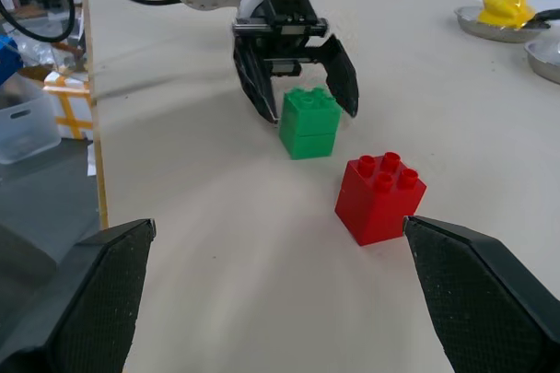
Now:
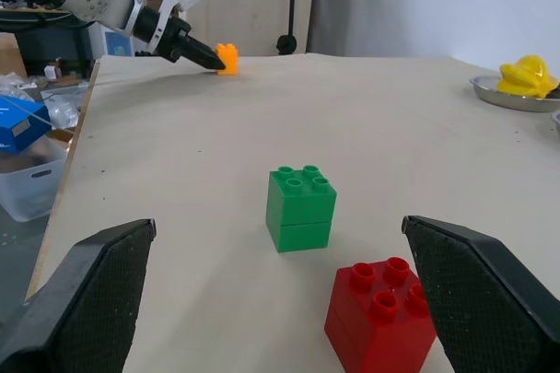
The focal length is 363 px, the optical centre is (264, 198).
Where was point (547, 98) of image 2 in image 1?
[523, 28]
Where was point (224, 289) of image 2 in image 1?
[253, 187]
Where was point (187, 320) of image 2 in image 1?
[228, 208]
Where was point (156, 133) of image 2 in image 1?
[164, 62]
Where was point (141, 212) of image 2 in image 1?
[170, 131]
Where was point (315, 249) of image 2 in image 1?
[321, 157]
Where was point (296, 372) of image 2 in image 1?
[316, 238]
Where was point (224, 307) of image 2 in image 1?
[255, 198]
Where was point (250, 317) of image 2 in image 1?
[276, 205]
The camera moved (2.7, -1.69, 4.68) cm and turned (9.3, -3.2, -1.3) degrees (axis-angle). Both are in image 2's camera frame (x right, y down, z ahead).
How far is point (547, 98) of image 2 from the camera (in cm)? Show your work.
Same point in image 1: (523, 28)
Lens distortion: too large to triangulate
Depth ≈ 49.9 cm
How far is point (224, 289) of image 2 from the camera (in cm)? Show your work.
Same point in image 1: (253, 187)
Lens distortion: small
With the camera's turn undone = (253, 187) rotated by (-9.3, 3.2, 1.3) degrees = (273, 246)
Shift in x = 273 - 224 = 49 px
Pixels from centre = 273 - 264 = 9 px
Depth = (focal length · move right - pixels from centre · move ahead) / shift = (363 · 2.7 - 9 · 4.68) / 49 = (980.1 - 42.12) / 49 = 937.98 / 49 = 19.1 cm
